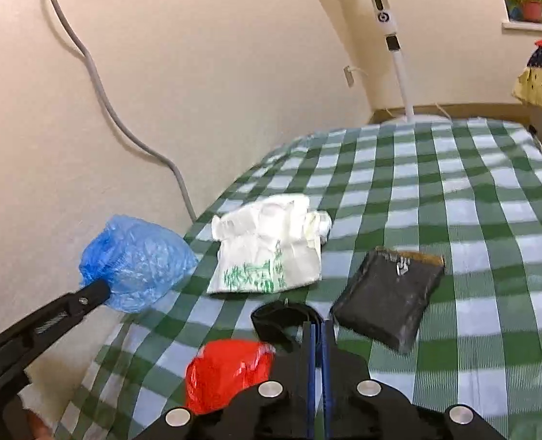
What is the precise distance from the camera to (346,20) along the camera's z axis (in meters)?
1.16

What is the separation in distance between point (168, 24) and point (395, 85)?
121.2 cm

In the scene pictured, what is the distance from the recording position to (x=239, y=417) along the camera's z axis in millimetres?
62

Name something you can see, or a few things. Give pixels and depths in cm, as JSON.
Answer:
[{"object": "green-checked cloth", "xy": [484, 212], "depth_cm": 22.2}, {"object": "crumpled red plastic bag", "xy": [226, 374], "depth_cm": 17.9}, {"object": "flat black packet", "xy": [389, 292], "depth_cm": 20.4}]

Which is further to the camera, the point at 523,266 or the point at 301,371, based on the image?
the point at 523,266

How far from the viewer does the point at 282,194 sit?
1.348 feet

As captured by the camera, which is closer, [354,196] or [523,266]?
[523,266]

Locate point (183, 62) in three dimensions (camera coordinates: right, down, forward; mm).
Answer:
(-149, -258, 421)

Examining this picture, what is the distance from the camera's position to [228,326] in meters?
0.25

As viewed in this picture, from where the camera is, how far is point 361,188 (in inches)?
13.91

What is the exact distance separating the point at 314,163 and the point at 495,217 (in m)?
0.29

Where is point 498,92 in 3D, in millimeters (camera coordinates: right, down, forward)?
(1039, -667, 1020)

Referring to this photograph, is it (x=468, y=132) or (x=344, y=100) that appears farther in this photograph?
(x=344, y=100)

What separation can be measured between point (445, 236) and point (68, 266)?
1.252ft

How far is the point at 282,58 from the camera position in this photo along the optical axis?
26.80 inches

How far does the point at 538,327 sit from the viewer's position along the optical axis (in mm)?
122

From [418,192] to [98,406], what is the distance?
40.5cm

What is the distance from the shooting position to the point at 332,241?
0.29m
